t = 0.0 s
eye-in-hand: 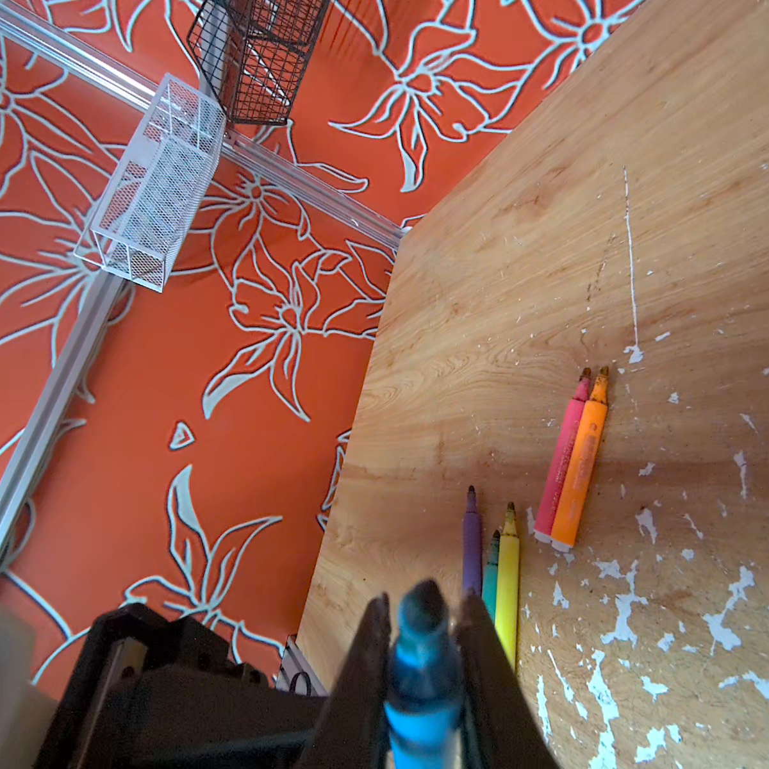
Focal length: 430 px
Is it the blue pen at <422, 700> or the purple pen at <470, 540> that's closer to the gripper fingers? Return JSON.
{"value": "blue pen"}
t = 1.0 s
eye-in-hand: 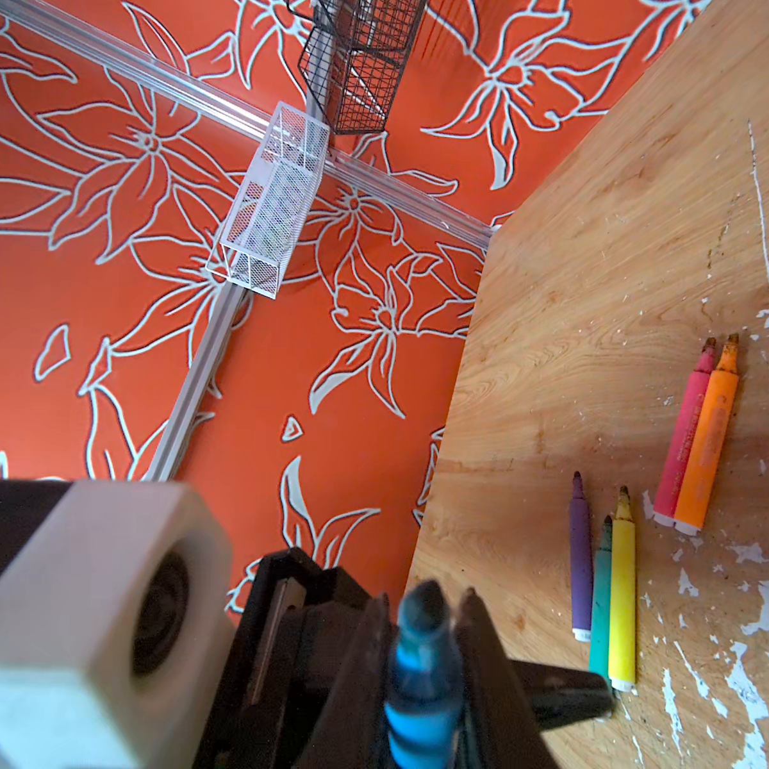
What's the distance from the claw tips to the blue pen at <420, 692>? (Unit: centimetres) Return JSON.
{"value_cm": 2.8}
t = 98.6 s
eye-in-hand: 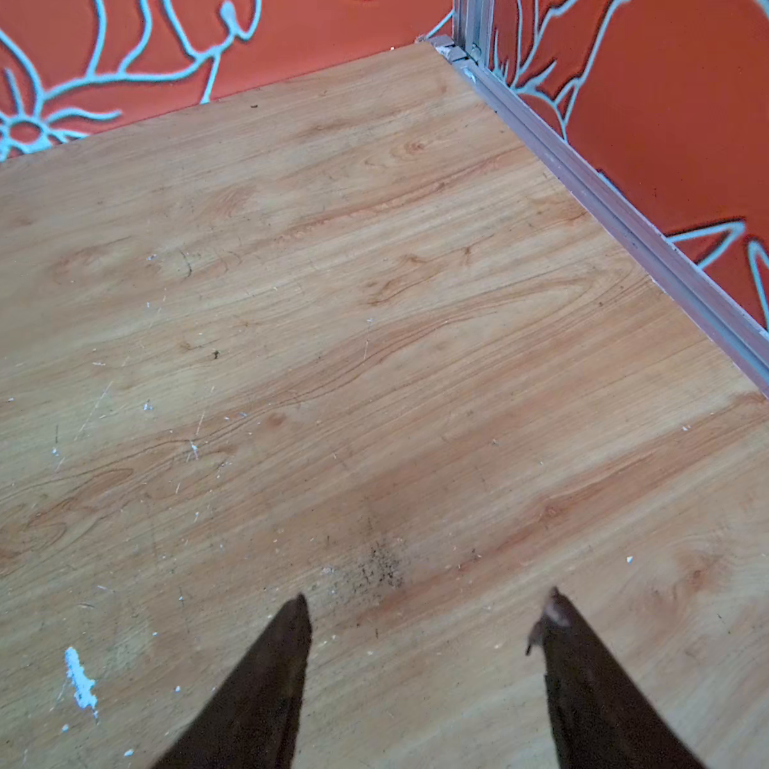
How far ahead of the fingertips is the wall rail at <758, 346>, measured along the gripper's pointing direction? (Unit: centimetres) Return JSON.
{"value_cm": 23.1}
